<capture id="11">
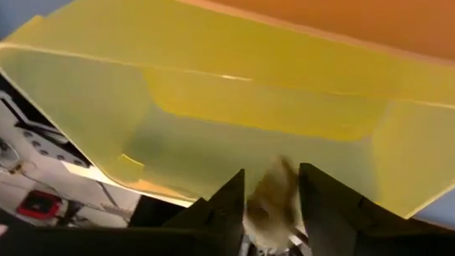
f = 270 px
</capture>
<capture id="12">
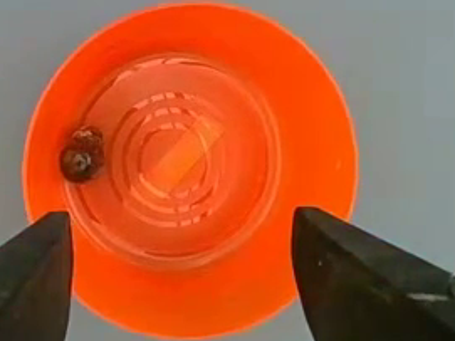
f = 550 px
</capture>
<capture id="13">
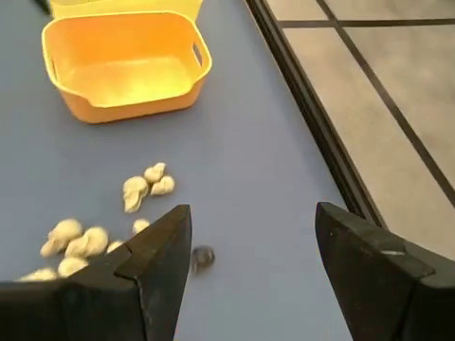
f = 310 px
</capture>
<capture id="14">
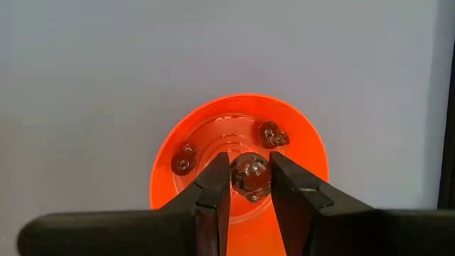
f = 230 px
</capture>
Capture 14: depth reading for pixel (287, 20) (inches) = 7.3
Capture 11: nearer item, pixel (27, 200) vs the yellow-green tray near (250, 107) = yellow-green tray near (250, 107)
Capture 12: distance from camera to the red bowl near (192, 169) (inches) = 9.1
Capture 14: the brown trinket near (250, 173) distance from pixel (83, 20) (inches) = 6.0
